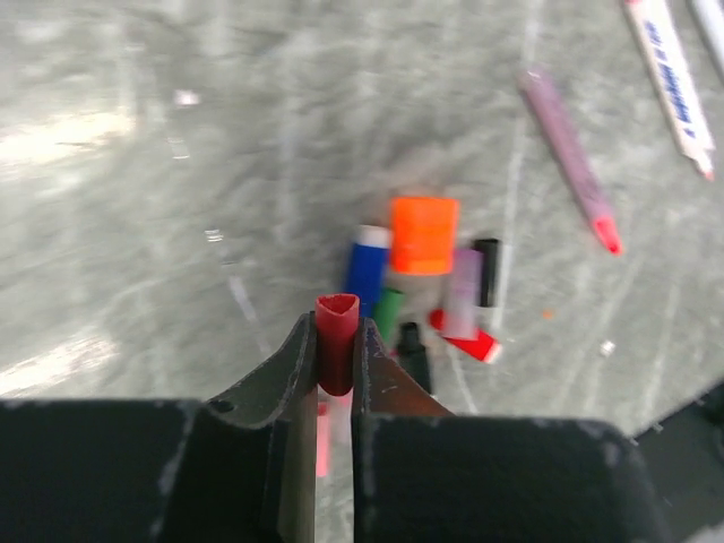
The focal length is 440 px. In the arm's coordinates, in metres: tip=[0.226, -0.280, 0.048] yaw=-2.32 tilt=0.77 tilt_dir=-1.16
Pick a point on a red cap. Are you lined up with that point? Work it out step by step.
Red cap: at (336, 319)
Going straight down, the gripper lands at: (314, 301)
Gap right in the image ≈ -0.009 m, after correcting for the viewing angle (in raw pixels, the point is right of the landing spot)
Gap up in the image ≈ 0.008 m, after correcting for the viewing angle (in raw pixels, the point is below the landing spot)
Image right, in the arm's axes = (cos(yaw), sin(yaw)) = (cos(-2.32), sin(-2.32)) = (-0.681, -0.732)
Image up, in the arm's axes = (-sin(yaw), cos(yaw)) = (0.732, -0.681)
Move = gap right × image right + gap up × image up = -0.009 × (-0.681, -0.732) + 0.008 × (0.732, -0.681) = (0.012, 0.001) m
Target = tip + move = (0.226, -0.280) + (0.012, 0.001) = (0.238, -0.279) m
Distance to move = √(0.012² + 0.001²) = 0.012 m
Lined up (within 0.02 m)? 0.012 < 0.02, so yes
